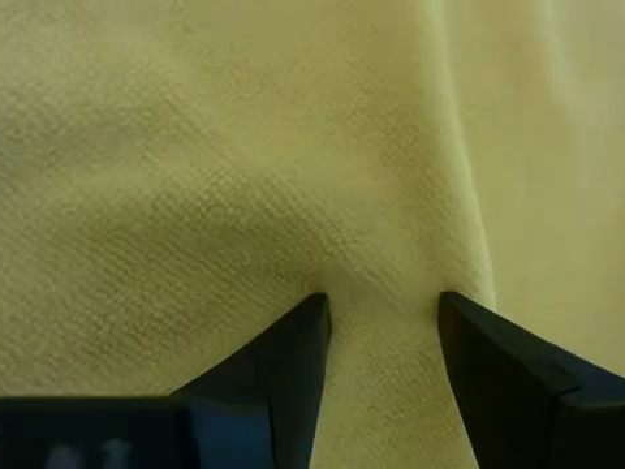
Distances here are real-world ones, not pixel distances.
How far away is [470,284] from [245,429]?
0.255ft

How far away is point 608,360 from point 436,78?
0.11m

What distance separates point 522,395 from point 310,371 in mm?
38

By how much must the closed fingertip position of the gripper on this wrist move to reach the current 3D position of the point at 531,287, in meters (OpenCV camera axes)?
(0.050, -0.004, 0.016)

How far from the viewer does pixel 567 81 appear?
0.425 feet

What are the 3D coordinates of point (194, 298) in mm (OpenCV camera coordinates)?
(-26, 14, 94)

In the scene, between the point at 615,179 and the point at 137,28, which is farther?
the point at 615,179

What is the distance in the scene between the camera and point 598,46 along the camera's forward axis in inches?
5.23

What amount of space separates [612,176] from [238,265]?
5.01 inches

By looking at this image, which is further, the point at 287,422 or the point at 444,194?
the point at 444,194

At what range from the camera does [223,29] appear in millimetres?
97

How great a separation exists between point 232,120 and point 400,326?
64mm

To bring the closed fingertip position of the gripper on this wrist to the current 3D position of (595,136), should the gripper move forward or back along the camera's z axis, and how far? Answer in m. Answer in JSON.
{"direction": "forward", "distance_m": 0.026}

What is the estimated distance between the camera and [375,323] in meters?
0.10

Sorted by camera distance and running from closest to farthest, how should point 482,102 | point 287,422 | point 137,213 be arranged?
point 287,422, point 137,213, point 482,102

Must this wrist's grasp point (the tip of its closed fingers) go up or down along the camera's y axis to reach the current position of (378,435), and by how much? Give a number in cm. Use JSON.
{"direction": "down", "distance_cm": 3.1}

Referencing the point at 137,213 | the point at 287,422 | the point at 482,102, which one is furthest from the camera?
the point at 482,102

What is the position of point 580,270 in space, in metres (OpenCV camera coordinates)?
(0.087, 0.012, 0.131)

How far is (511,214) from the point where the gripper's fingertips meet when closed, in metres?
0.05

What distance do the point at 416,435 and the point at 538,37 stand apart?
0.12 m

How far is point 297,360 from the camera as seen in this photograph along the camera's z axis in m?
0.07

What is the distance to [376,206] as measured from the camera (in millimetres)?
102

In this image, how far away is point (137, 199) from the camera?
8.8 centimetres

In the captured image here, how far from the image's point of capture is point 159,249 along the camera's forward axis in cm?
9.1

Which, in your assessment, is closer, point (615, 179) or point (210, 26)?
point (210, 26)

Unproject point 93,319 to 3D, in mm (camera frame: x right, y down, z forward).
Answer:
(-45, 17, 89)

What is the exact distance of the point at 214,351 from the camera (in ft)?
0.31
